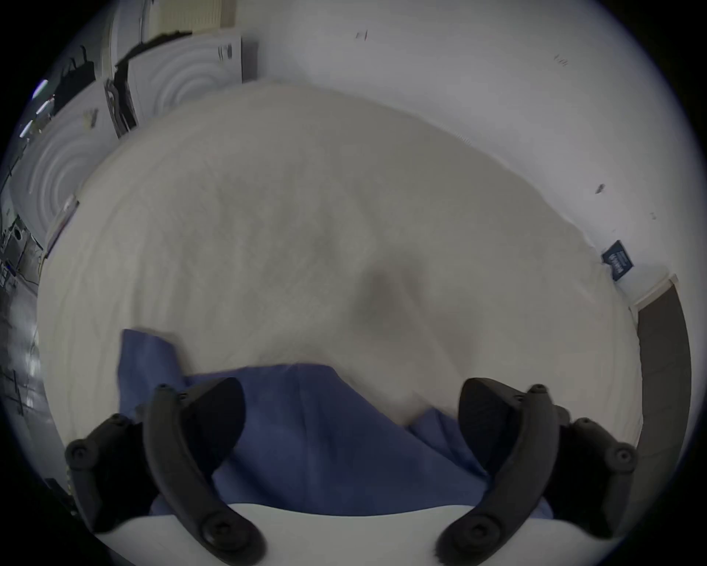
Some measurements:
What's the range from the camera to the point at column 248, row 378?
4.0 inches

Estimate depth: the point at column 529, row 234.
9.4 inches

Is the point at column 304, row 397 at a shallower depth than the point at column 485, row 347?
yes

